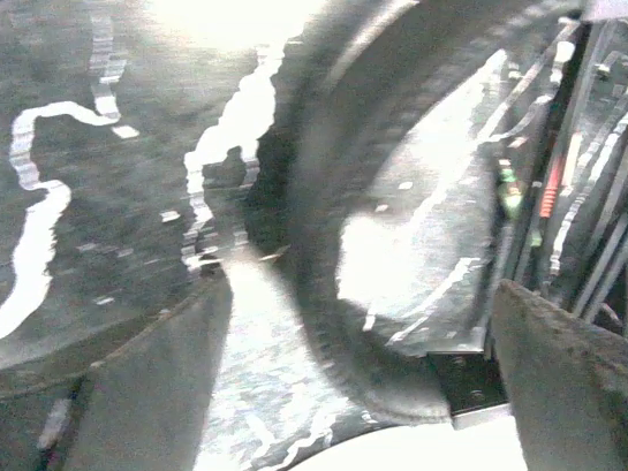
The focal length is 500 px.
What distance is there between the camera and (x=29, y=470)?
73mm

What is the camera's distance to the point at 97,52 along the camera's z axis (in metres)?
0.12

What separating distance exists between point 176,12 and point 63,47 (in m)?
0.03

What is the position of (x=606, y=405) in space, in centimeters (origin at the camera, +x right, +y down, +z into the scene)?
(5.0, 2.9, 8.0)

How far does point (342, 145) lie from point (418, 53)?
0.085 feet

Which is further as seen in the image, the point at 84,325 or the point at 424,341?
the point at 424,341

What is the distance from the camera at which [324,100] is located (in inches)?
5.17

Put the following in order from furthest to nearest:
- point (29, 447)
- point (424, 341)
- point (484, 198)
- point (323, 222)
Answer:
point (424, 341) → point (484, 198) → point (323, 222) → point (29, 447)

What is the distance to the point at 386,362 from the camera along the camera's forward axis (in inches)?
6.75

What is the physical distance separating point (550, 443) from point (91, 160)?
0.12m

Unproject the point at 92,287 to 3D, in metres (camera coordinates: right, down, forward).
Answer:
(-0.060, 0.014, 0.142)

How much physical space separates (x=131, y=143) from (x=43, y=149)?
19 mm

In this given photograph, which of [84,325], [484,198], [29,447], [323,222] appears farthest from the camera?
[484,198]

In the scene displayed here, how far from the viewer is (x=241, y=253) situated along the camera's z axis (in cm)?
15.2

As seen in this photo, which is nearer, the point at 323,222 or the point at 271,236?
the point at 323,222

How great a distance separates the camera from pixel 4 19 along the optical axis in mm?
108

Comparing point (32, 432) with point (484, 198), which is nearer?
point (32, 432)

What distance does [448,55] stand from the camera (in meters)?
0.10

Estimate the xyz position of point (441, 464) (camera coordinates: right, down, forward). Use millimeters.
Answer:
(53, 94, 199)

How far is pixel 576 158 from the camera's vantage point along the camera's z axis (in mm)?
178

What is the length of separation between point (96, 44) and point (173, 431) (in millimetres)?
91

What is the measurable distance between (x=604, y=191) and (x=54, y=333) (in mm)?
200

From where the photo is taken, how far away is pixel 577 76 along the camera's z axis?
160 millimetres
